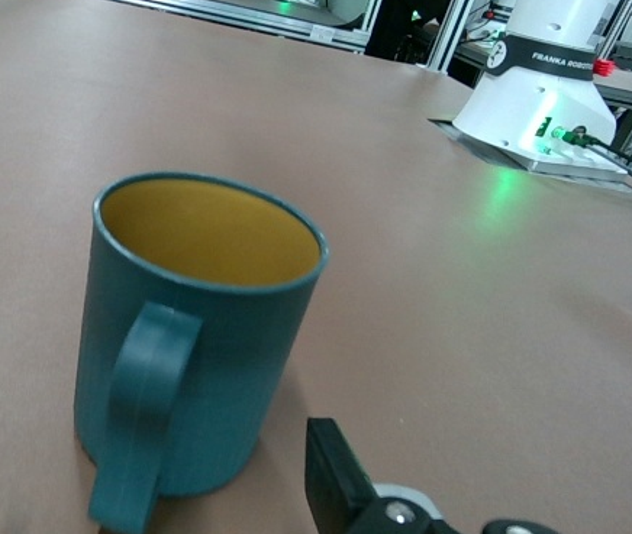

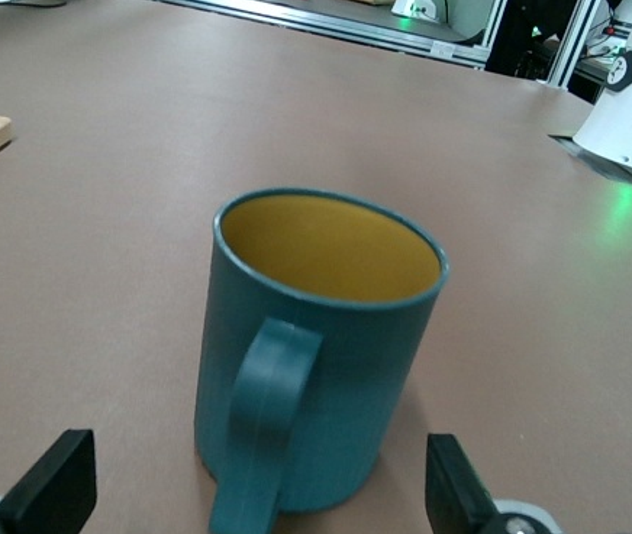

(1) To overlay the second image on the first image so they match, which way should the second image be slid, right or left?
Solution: Left.
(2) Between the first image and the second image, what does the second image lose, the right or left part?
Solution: Right.
